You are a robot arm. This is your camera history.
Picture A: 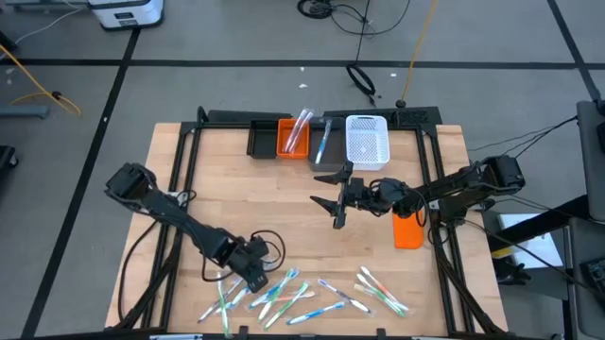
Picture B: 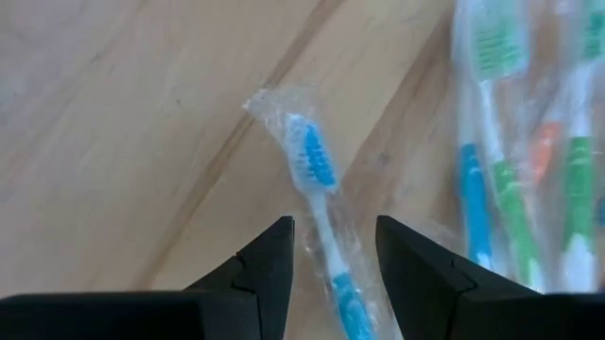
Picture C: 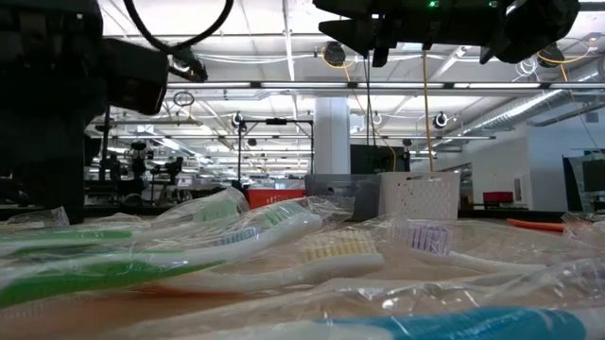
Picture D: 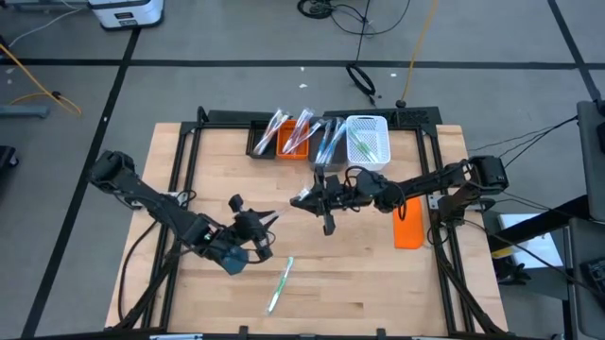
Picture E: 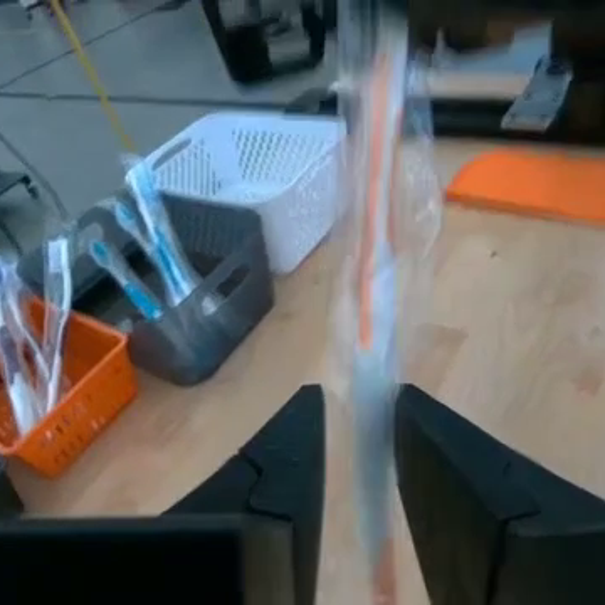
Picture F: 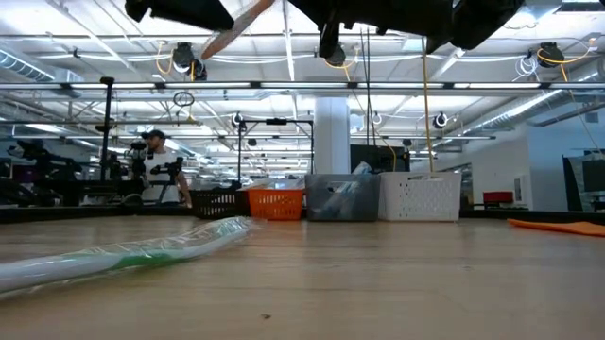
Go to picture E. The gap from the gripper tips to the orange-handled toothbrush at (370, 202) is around 4 cm.
